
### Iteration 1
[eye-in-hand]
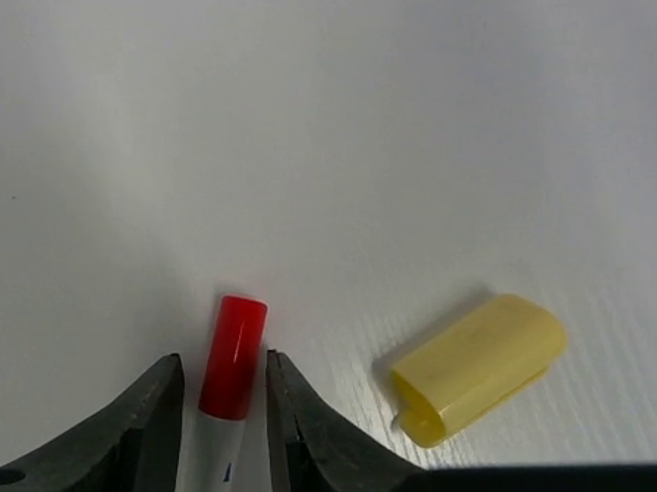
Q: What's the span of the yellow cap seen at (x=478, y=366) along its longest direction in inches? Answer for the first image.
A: 1.8

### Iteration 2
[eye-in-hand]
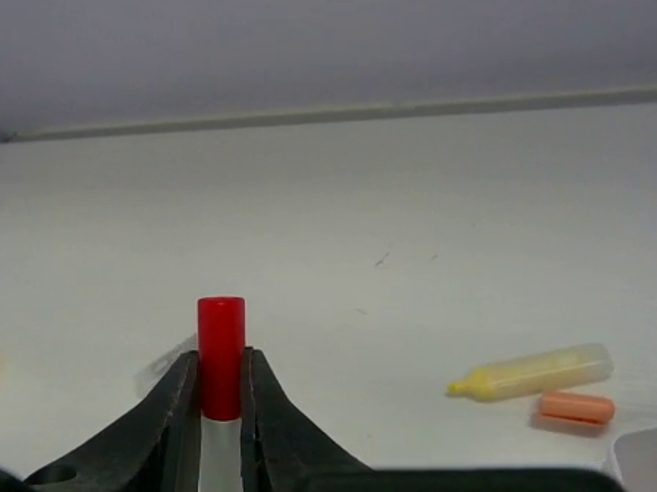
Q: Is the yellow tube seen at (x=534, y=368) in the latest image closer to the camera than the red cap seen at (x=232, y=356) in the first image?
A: No
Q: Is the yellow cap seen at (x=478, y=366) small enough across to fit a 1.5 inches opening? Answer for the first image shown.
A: Yes
